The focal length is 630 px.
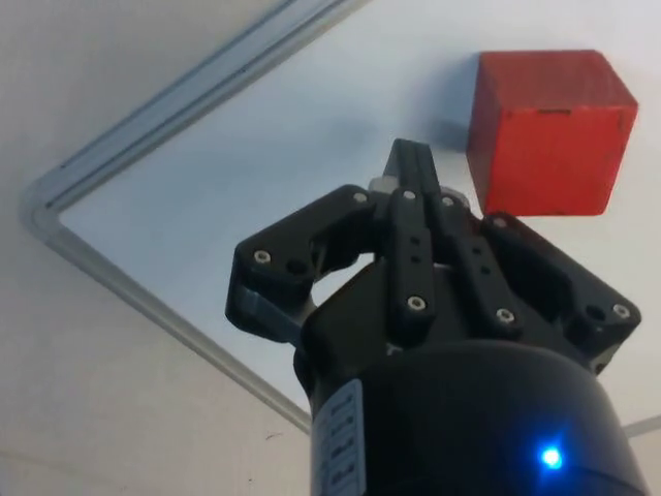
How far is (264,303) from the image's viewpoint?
15.8 cm

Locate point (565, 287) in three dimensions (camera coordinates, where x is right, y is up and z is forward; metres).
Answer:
(0.062, -0.008, 0.167)

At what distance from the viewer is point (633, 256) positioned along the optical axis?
347 mm

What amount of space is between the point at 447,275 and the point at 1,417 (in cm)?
44.3

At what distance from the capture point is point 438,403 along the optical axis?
0.368 ft

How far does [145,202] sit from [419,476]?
260mm

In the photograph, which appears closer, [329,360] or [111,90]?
[329,360]

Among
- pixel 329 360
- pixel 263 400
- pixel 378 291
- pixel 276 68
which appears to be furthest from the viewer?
pixel 263 400

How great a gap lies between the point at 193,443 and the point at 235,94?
321 mm

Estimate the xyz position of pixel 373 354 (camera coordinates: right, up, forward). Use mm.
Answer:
(9, -21, 136)

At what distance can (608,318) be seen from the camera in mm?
155

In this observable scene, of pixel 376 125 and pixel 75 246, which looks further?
pixel 75 246

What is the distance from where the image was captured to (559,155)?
8.97 inches

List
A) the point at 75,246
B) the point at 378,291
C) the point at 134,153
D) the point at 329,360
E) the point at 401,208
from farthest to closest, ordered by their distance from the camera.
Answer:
the point at 75,246, the point at 134,153, the point at 401,208, the point at 378,291, the point at 329,360

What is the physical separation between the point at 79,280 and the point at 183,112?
0.460ft

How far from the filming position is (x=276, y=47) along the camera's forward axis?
0.267 metres

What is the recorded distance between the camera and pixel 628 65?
26.7cm

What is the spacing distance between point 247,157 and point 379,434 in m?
0.217

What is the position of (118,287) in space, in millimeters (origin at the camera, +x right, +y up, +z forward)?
(-126, -17, 372)

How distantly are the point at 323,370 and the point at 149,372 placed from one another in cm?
33.0

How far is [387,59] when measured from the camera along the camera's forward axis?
26.8cm

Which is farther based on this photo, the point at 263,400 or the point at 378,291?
the point at 263,400

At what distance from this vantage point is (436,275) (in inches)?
6.35
